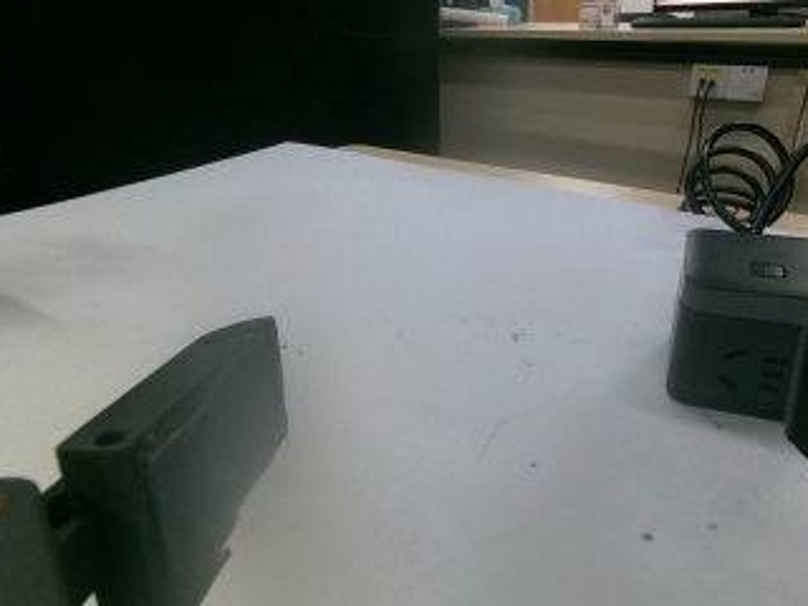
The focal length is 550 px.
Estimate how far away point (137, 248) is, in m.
0.396
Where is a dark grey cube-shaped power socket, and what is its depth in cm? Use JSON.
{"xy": [766, 284], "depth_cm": 19.9}
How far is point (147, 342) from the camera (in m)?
0.285
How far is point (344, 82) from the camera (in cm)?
119.0
